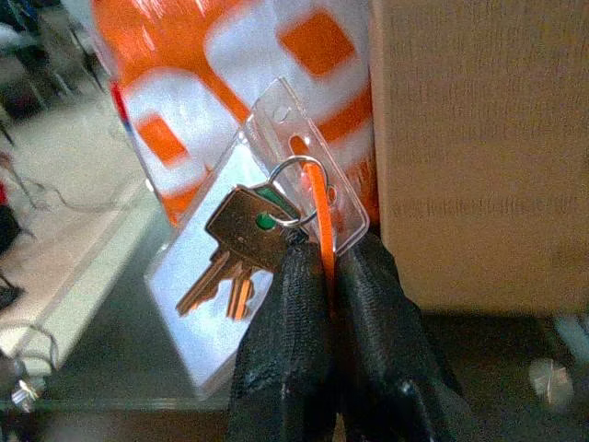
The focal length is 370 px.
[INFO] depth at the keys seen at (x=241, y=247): 113 millimetres
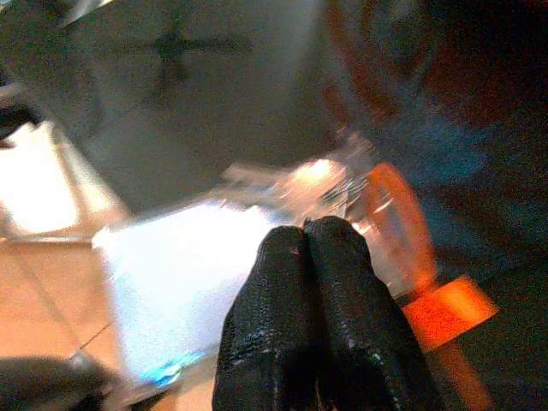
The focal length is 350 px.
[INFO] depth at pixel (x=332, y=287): 67 millimetres
